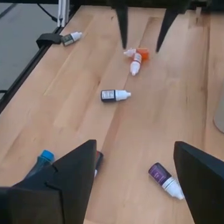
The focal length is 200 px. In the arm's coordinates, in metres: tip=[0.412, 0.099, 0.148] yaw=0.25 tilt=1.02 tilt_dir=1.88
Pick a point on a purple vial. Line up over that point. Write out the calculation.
Purple vial: at (165, 177)
Where the gripper would land: (143, 212)
Gap right in the image ≈ 0.028 m
Gap up in the image ≈ 0.034 m
Image right, in the arm's axes = (cos(yaw), sin(yaw)) = (cos(0.25), sin(0.25)) = (0.969, 0.247)
Image up, in the arm's axes = (-sin(yaw), cos(yaw)) = (-0.247, 0.969)
Move = gap right × image right + gap up × image up = 0.028 × (0.969, 0.247) + 0.034 × (-0.247, 0.969) = (0.019, 0.040) m
Goal = tip + move = (0.412, 0.099) + (0.019, 0.040) = (0.431, 0.139) m
Length of the move = √(0.019² + 0.040²) = 0.044 m
Lined up already (within 0.02 m)? 0.044 ≥ 0.02, so no
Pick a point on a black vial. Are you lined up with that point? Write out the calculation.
Black vial: at (114, 95)
Where the gripper would land: (143, 212)
Gap right in the image ≈ -0.035 m
Gap up in the image ≈ 0.171 m
Image right, in the arm's axes = (cos(yaw), sin(yaw)) = (cos(0.25), sin(0.25)) = (0.969, 0.247)
Image up, in the arm's axes = (-sin(yaw), cos(yaw)) = (-0.247, 0.969)
Move = gap right × image right + gap up × image up = -0.035 × (0.969, 0.247) + 0.171 × (-0.247, 0.969) = (-0.076, 0.157) m
Goal = tip + move = (0.412, 0.099) + (-0.076, 0.157) = (0.336, 0.256) m
Length of the move = √((-0.076)² + 0.157²) = 0.174 m
Lined up (within 0.02 m)? 0.174 ≥ 0.02, so no
